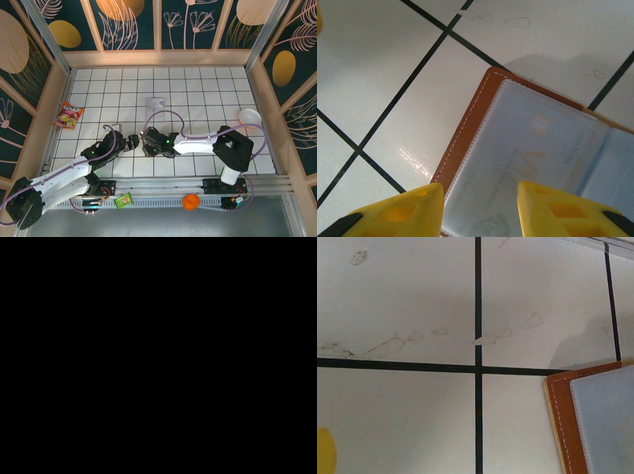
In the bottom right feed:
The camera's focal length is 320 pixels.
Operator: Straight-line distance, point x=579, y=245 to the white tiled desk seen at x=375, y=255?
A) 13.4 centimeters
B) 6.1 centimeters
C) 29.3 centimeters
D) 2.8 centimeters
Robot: A) 13.4 centimeters
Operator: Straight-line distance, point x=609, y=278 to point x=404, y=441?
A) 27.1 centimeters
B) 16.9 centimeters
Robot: B) 16.9 centimeters
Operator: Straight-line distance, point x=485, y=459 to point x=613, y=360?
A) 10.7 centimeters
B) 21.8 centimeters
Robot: A) 10.7 centimeters
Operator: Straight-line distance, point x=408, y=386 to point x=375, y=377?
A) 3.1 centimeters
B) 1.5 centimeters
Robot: B) 1.5 centimeters
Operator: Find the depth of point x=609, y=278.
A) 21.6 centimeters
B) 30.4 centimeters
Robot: A) 21.6 centimeters
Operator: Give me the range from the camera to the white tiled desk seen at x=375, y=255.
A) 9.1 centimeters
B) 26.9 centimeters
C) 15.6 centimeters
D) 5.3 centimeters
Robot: C) 15.6 centimeters
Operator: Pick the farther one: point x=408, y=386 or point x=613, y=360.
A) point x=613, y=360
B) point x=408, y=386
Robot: A) point x=613, y=360
